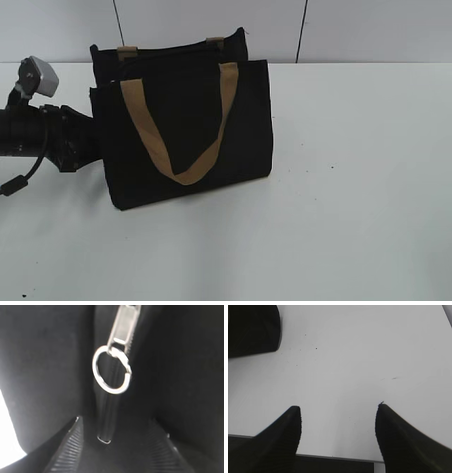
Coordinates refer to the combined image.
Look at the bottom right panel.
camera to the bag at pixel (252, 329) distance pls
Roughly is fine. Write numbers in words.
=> four hundred four millimetres
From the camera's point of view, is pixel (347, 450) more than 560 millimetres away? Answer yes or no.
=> no
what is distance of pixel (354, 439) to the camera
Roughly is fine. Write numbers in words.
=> three hundred twenty-two millimetres
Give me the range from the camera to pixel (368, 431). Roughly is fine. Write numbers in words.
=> three hundred twenty-nine millimetres
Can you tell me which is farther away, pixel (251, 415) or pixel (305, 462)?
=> pixel (251, 415)
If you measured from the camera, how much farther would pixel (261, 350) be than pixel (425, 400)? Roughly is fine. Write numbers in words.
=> ninety-eight millimetres
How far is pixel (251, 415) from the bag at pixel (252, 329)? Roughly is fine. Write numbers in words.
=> one hundred ninety-seven millimetres
